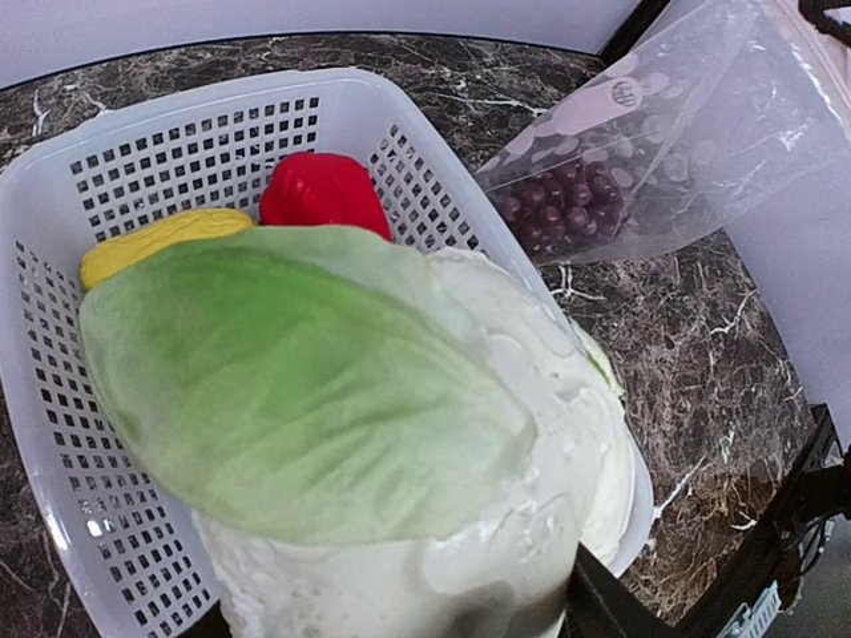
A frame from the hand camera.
Relative to the gripper, is the red pepper on the left side?
Options: Yes | No

Yes

would sliding the basket at (205, 146) to the right take it further from the gripper?
Options: No | Yes

No

Does a forward move of 0.3m take the gripper's fingertips past the basket at (205, 146)?
Options: Yes | No

Yes

